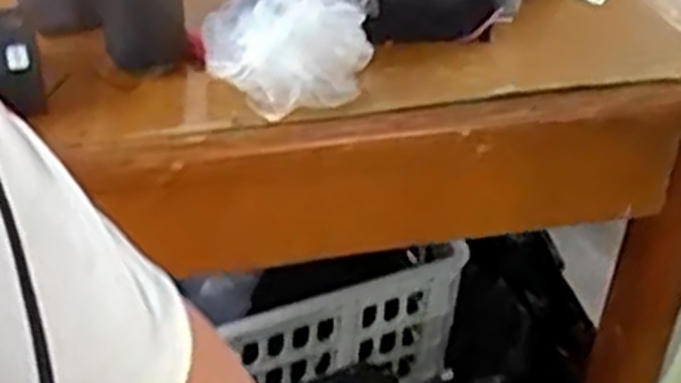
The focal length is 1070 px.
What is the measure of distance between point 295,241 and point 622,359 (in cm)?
35.4

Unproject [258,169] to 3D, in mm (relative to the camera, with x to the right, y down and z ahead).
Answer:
(-49, -13, 639)

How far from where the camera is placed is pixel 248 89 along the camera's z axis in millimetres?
631

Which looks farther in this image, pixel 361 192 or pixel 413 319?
pixel 413 319

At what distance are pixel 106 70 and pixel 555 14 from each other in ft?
1.081

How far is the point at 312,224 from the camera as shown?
677mm

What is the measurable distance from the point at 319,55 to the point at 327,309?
1.271 ft

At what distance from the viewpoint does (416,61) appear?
69.1 cm

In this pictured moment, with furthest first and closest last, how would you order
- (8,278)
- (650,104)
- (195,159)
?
(650,104)
(195,159)
(8,278)

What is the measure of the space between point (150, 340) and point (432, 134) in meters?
0.345

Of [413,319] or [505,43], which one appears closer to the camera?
[505,43]

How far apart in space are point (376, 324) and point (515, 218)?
0.341 m

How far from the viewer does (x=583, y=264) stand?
4.411ft

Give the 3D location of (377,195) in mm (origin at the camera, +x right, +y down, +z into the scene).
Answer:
(23, 2, 675)

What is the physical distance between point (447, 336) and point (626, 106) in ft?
1.561

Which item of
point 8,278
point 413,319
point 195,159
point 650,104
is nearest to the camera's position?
point 8,278

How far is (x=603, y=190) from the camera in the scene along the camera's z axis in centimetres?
73.0

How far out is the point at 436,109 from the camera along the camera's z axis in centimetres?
66.0

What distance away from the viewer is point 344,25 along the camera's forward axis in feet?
2.152

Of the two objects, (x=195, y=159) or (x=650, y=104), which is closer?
(x=195, y=159)

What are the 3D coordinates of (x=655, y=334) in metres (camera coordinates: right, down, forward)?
(0.252, 0.115, 0.859)

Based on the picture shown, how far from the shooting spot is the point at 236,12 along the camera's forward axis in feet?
2.132

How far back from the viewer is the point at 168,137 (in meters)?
0.625
